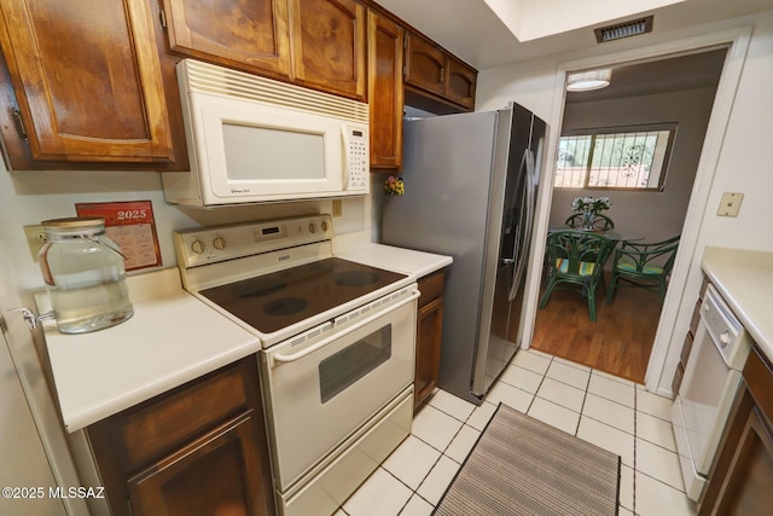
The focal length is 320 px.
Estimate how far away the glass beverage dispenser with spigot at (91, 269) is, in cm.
91.2
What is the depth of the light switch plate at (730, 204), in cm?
161.9
